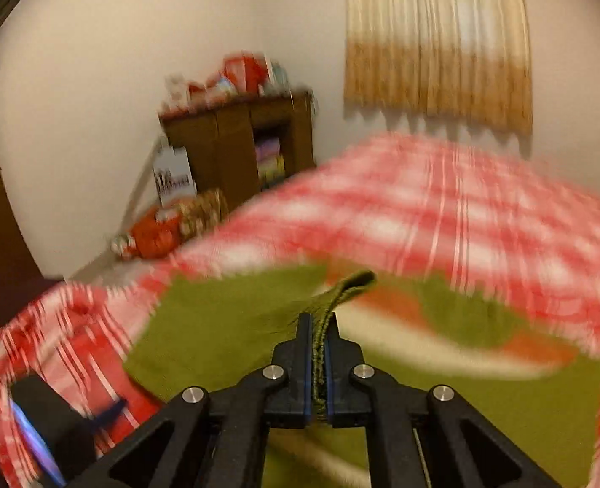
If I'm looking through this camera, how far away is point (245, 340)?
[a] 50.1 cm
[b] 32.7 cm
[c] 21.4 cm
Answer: [c]
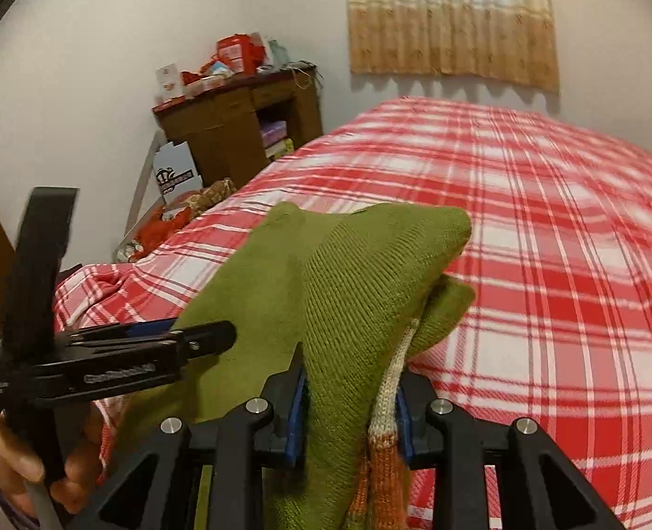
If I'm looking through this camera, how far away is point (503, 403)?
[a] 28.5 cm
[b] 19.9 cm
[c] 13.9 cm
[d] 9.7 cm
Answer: [c]
